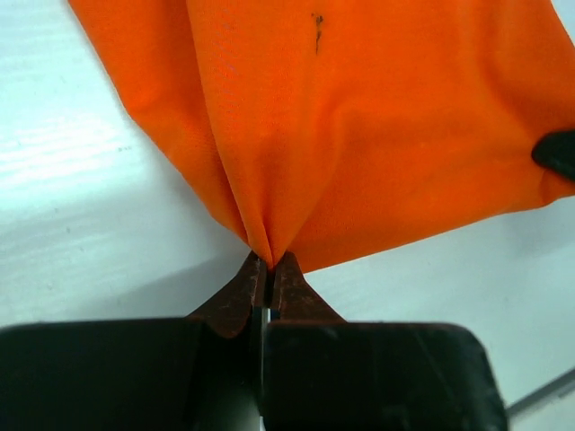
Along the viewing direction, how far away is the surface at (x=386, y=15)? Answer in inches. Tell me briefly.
The range from the camera to the surface at (x=386, y=15) is 6.1 in.
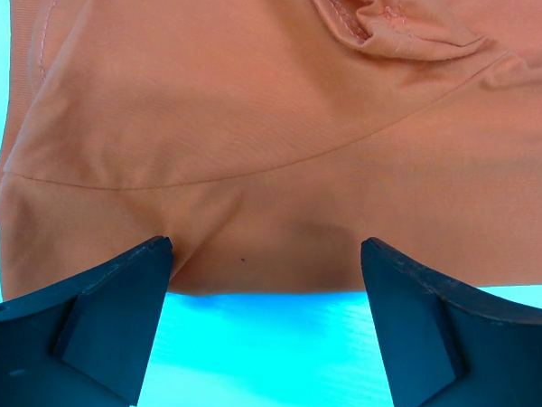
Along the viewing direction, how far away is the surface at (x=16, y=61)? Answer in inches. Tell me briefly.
The range from the camera to the surface at (x=16, y=61) is 6.5 in.
